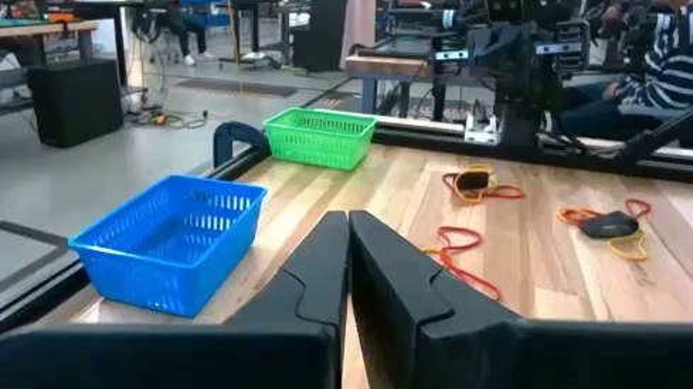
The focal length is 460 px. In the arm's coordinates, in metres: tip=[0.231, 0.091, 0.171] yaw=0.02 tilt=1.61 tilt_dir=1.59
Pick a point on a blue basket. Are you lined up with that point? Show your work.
Blue basket: pixel (141, 268)
Where the gripper would land if lowered straight down: below the picture
Gap right in the picture ≈ -0.135 m
Gap up in the picture ≈ 0.195 m
Picture right, in the arm's axes = (cos(yaw), sin(yaw)) = (cos(0.02), sin(0.02)) = (1.000, 0.020)
Picture up, in the arm's axes = (-sin(yaw), cos(yaw)) = (-0.020, 1.000)
Move = gap right * picture right + gap up * picture up = -0.135 * (1.000, 0.020) + 0.195 * (-0.020, 1.000) = (-0.139, 0.192) m
New position = tip + move = (0.231, 0.091) + (-0.139, 0.192) = (0.092, 0.283) m
Length of the move = sqrt((-0.139)^2 + 0.192^2) = 0.237 m
Lined up (within 0.02 m)? 0.237 >= 0.02, so no
